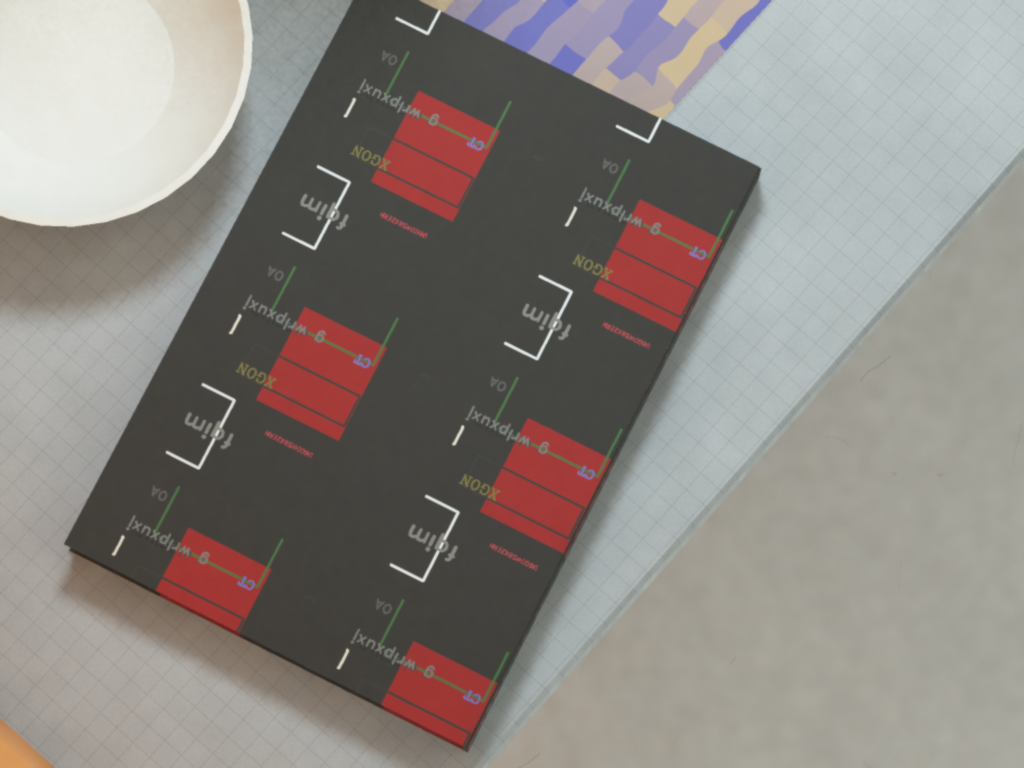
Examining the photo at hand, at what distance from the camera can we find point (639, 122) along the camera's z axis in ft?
4.815

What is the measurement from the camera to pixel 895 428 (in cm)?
238.5

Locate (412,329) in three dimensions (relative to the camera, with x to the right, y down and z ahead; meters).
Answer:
(-0.038, -0.021, 1.453)

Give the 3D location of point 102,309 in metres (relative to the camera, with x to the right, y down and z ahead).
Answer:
(-0.157, -0.029, 1.473)

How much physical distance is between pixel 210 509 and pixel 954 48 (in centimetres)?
34.0

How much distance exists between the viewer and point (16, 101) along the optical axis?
4.868ft

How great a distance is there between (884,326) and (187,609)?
3.340ft

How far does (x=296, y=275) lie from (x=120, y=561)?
0.418 feet

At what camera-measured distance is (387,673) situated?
142.9 cm

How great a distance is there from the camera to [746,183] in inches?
57.61

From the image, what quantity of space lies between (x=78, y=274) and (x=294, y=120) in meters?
0.102

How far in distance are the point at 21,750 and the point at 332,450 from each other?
0.238 meters

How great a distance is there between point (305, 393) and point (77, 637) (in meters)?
0.126

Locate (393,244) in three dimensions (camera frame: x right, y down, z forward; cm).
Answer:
(-4.5, -5.3, 145.9)

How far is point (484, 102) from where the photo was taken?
1469 millimetres

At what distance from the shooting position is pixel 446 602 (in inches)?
56.45

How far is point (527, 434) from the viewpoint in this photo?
1.445m

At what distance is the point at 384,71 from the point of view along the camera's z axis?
1471 mm
